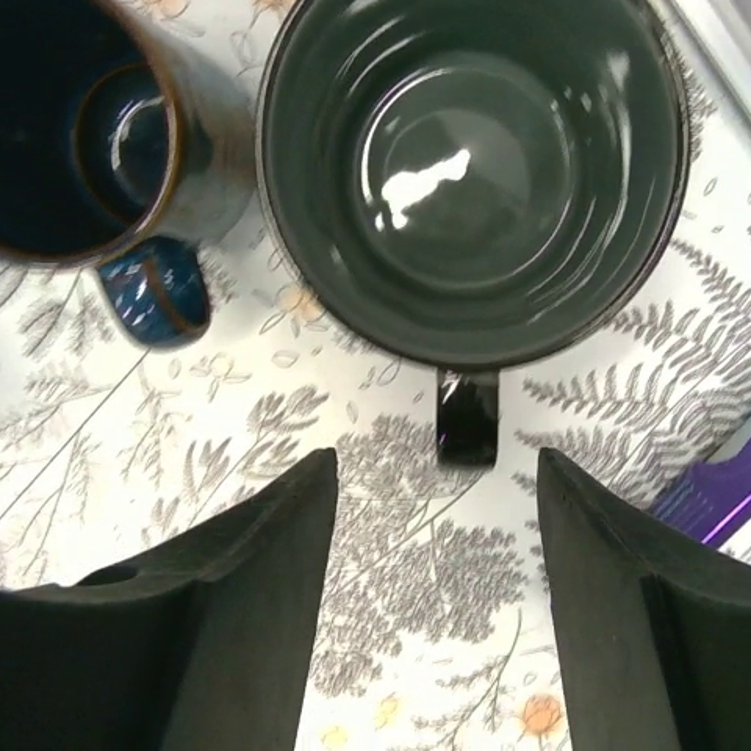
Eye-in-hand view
If this picture were rotated 180 degrees, would the handle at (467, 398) end up to the right or left of the mug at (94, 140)? left
If this photo were mirrored horizontally, which would appear on the right, the mug or the handle? the mug
